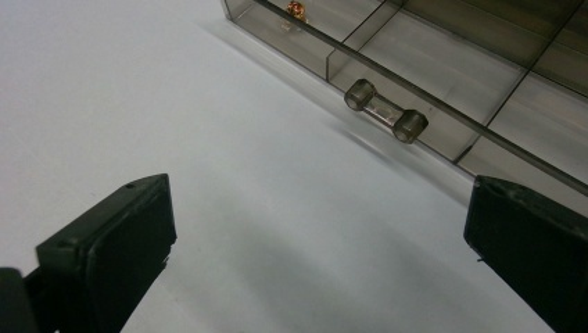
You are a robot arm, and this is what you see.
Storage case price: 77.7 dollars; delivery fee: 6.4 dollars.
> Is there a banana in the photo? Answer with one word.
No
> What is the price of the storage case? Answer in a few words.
77.7 dollars
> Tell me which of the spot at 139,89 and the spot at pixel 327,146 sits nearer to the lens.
the spot at pixel 327,146
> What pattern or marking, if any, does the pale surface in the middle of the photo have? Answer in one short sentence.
It is mostly plain, with soft shadows across it.
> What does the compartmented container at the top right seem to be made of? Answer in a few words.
Clear, smoky plastic
